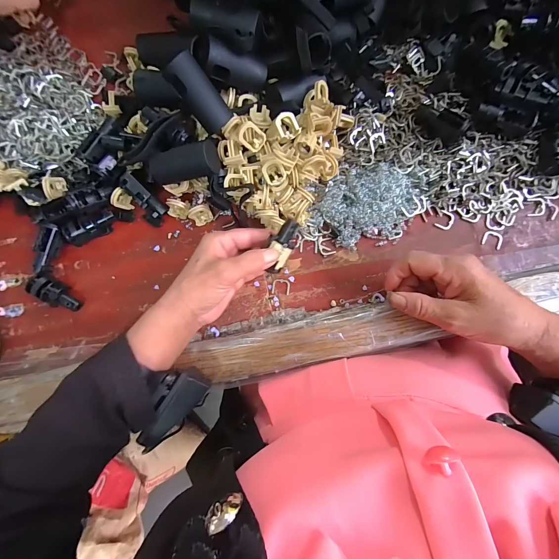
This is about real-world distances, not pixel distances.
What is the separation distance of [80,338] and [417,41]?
0.497 meters

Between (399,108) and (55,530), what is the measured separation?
18.02 inches

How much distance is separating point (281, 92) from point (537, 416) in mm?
360

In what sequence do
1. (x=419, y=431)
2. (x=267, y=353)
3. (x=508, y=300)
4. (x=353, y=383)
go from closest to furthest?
(x=419, y=431), (x=508, y=300), (x=353, y=383), (x=267, y=353)

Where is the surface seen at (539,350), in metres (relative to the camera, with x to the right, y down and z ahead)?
(0.191, 0.052, 0.209)

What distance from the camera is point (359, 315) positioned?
288 mm

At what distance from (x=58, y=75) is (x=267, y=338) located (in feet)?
1.240

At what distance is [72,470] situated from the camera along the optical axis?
0.640 feet

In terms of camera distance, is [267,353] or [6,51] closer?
[267,353]

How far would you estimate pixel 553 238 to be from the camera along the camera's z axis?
300 mm

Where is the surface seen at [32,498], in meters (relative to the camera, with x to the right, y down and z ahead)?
(-0.156, 0.139, 0.181)

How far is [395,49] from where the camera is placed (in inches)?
12.79

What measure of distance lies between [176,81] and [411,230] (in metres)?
0.270

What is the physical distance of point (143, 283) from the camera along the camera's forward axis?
0.316 metres

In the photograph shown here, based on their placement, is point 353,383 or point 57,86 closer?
point 353,383

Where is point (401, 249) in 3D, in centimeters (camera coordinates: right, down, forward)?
(13.2, -3.2, 30.8)

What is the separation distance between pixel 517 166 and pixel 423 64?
0.498 ft

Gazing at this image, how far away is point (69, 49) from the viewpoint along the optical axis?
1.132 feet

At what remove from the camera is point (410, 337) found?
28.4 centimetres

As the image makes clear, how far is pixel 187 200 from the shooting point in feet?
1.052

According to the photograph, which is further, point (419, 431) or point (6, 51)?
point (6, 51)

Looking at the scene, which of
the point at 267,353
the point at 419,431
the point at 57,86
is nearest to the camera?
the point at 419,431

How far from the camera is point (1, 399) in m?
0.292
